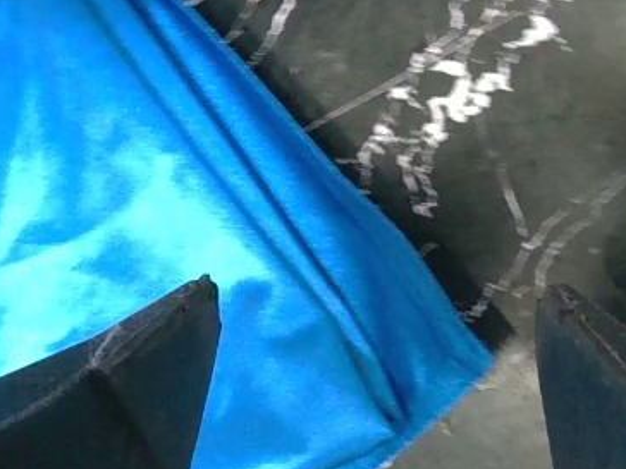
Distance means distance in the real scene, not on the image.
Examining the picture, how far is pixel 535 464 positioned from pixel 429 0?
119mm

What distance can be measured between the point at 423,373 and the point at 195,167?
0.084 m

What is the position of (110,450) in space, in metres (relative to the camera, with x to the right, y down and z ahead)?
(-0.025, 0.028, 0.100)

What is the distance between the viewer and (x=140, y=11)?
21.3 cm

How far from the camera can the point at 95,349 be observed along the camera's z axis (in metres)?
0.111

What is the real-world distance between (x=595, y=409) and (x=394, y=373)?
0.307 feet

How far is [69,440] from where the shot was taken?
0.290 ft

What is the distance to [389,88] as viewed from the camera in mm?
187

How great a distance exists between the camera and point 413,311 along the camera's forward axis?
186 millimetres

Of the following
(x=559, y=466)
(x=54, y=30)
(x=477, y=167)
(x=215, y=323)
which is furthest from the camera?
(x=54, y=30)

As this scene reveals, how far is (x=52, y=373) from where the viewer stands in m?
0.101

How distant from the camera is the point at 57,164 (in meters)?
0.240

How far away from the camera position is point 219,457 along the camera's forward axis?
0.217m

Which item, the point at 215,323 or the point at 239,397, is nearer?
the point at 215,323

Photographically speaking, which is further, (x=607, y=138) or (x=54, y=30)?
(x=54, y=30)

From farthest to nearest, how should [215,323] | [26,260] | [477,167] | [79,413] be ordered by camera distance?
[26,260], [477,167], [215,323], [79,413]

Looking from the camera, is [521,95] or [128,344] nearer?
[128,344]

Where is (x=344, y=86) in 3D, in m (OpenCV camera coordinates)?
(0.009, -0.038, 0.193)

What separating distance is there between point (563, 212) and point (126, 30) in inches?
5.12

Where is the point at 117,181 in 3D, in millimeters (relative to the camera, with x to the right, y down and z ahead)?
(-56, -16, 227)

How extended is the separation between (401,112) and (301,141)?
0.088 ft

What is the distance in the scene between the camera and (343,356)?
0.196 meters

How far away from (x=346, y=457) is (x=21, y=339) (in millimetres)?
126
